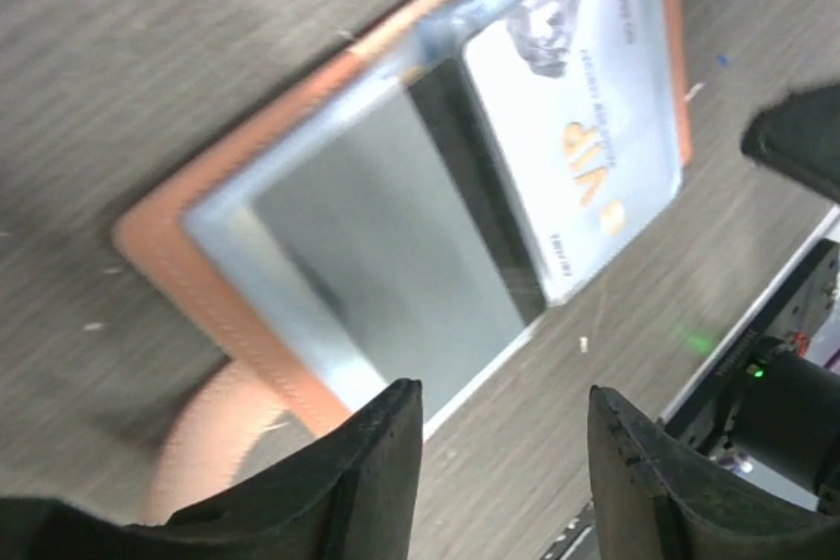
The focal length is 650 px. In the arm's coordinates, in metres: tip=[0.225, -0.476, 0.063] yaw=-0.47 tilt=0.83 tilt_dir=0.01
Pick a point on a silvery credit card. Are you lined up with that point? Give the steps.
Silvery credit card: at (567, 61)
Spot straight below the gripper: (424, 339)
Gap right in the image ≈ 0.045 m
Gap up in the image ≈ 0.063 m
Image right, in the arm's axes = (cos(yaw), sin(yaw)) = (cos(-0.47), sin(-0.47)) = (0.892, -0.453)
Image up, in the arm's axes = (-sin(yaw), cos(yaw)) = (0.453, 0.892)
Move = gap right × image right + gap up × image up = 0.045 × (0.892, -0.453) + 0.063 × (0.453, 0.892) = (0.069, 0.036) m
Goal = tip + move = (0.225, -0.476) + (0.069, 0.036) = (0.294, -0.440) m
Distance to move = √(0.069² + 0.036²) = 0.078 m
Lined up (within 0.02 m)? 0.078 ≥ 0.02, so no
